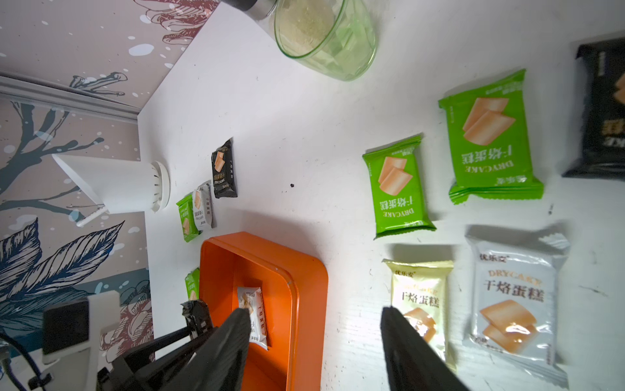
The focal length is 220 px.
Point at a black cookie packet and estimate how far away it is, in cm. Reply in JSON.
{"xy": [224, 186], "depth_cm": 36.1}
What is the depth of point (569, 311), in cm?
14.2
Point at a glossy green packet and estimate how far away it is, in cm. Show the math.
Location: (487, 126)
Endpoints: (480, 87), (497, 198)
Span in the image = sqrt((497 - 480)**2 + (198 - 87)**2) = 112 px
Actual span ~ 7.6 cm
Distance from the camera = focal length * actual span / span in the image = 220 * 7.6 / 112 = 14.9 cm
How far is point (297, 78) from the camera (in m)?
0.28
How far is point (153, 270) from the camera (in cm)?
59.5
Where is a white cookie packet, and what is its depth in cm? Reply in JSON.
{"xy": [515, 282], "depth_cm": 14.8}
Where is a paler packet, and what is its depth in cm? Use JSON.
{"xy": [417, 280], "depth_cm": 18.4}
